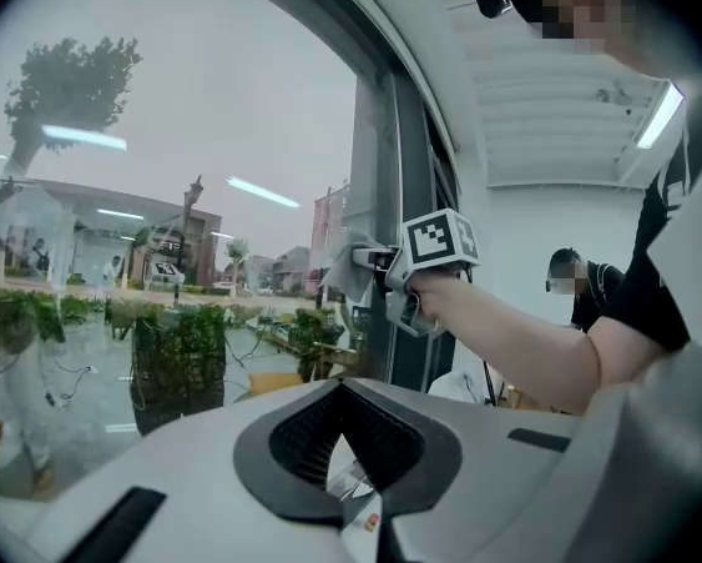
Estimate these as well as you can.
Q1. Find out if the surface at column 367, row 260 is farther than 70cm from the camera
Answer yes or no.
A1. No

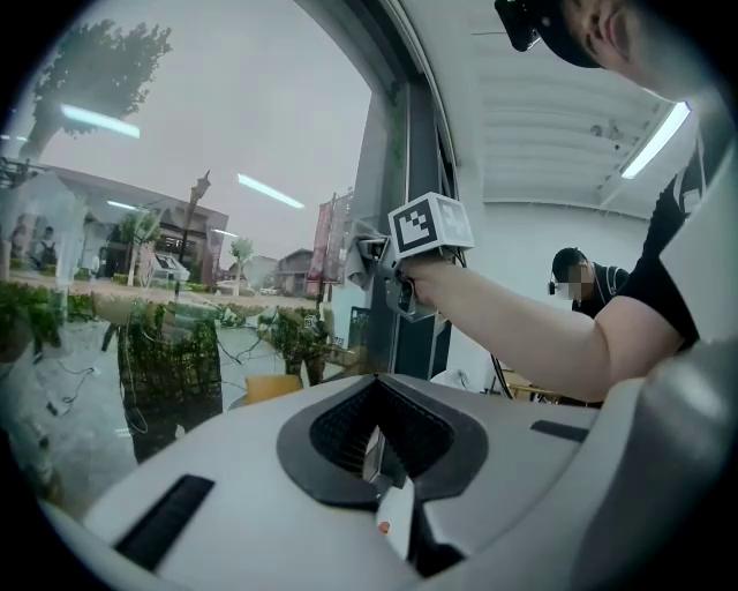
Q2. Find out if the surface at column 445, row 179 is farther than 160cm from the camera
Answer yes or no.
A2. No

